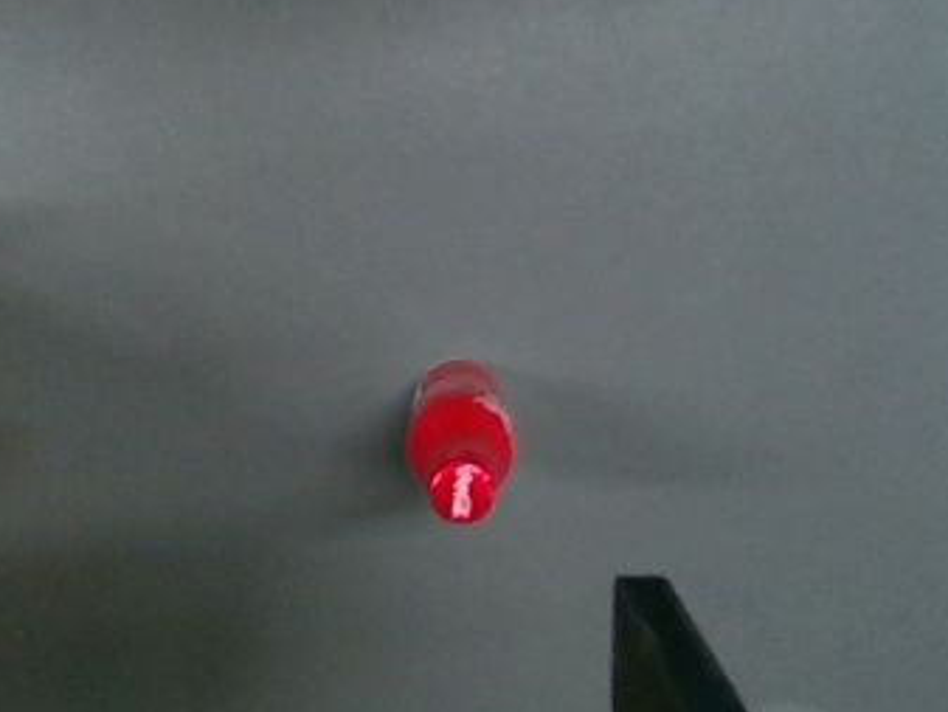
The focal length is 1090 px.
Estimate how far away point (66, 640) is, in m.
0.66
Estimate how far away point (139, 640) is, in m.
0.65
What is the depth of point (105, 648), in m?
0.65
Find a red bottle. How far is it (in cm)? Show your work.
Position in the image: (459, 434)
Endpoints: (409, 441), (513, 441)
Apparent size = 513 - 409 = 104 px
True size ≈ 4.8 cm
Depth = focal length · true size / apparent size = 1090 · 4.8 / 104 = 50.3 cm
